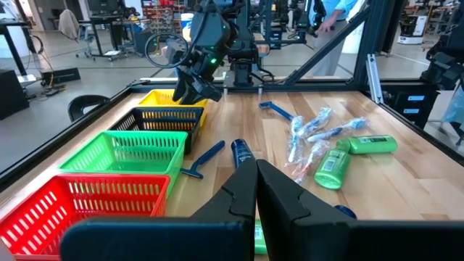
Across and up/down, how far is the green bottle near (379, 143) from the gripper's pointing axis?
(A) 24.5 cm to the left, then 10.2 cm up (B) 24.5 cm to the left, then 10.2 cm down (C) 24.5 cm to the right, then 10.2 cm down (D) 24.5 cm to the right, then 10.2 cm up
C

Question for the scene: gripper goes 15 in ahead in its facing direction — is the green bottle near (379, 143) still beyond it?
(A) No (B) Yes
A

